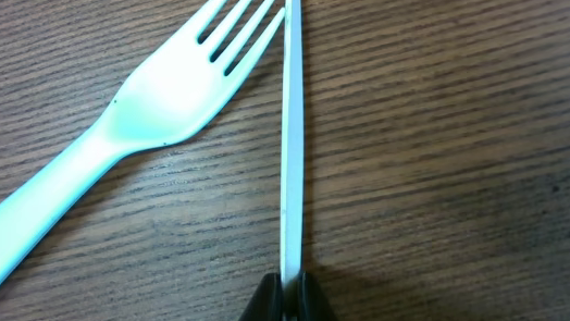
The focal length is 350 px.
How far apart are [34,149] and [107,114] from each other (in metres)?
0.032

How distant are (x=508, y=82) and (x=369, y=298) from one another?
70mm

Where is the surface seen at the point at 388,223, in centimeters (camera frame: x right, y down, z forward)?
(2.9, 1.7, 9.6)

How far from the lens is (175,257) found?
10.4 cm

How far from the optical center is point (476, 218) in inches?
3.67

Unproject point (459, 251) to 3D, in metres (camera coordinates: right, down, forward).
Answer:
(0.047, 0.025, 0.094)

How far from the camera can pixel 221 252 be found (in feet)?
0.336

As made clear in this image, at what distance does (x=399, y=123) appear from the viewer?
96mm

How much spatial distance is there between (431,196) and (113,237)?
0.093 meters

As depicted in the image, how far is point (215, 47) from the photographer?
10.0cm

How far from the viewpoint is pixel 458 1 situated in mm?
95

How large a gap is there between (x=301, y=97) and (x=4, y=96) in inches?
3.73

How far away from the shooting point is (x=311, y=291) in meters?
0.079

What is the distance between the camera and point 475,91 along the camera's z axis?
0.094 metres

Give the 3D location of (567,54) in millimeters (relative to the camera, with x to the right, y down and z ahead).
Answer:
(75, -28, 91)

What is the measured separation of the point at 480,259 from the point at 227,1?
0.331ft

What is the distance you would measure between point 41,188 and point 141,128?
0.115 feet

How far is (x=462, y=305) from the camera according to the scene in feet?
0.306
